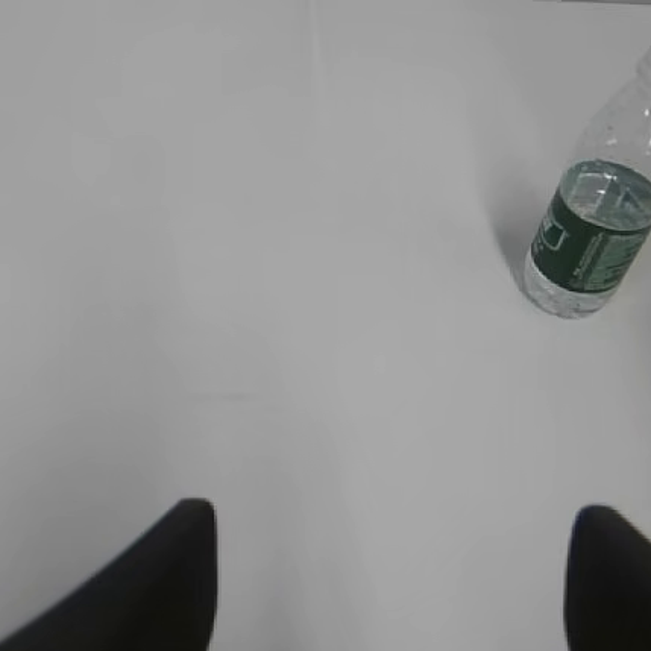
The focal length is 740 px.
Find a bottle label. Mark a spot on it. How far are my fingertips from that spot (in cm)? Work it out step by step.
Where the fingertips would meet: pixel (400, 535), depth ≈ 12.0 cm
Bottle label: pixel (584, 257), depth ≈ 41.5 cm
Ahead = object depth - fingertip depth = 41.5 - 12.0 = 29.5 cm
Right of the fingertips ≈ 10.8 cm
Down from the fingertips ≈ -7.7 cm
Total distance = sqrt(ahead^2 + right^2 + down^2) = sqrt(29.5^2 + 10.8^2 + (-7.7)^2) = 32.3 cm
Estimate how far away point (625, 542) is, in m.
0.104
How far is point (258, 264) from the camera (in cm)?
44.4
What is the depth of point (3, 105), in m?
0.493
